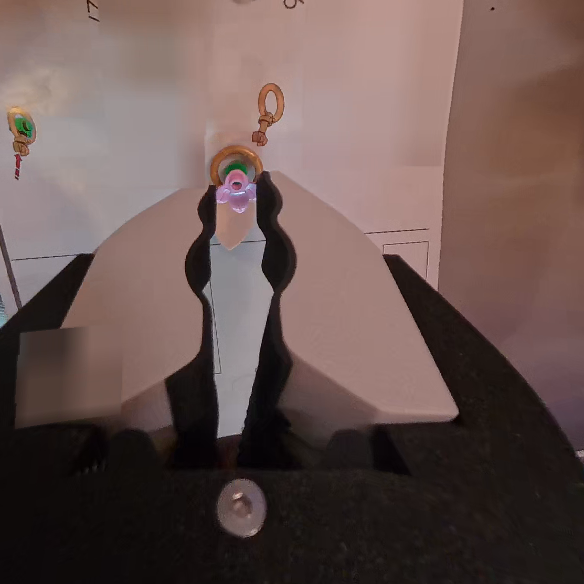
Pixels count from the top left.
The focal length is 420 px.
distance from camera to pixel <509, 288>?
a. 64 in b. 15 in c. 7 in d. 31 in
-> c.
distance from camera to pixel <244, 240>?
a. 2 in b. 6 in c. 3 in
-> b.
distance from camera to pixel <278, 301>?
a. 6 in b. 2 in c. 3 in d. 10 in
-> c.
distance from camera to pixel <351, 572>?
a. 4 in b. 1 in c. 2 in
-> c.
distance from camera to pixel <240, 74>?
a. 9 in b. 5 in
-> b.
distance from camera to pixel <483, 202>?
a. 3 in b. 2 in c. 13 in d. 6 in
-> d.
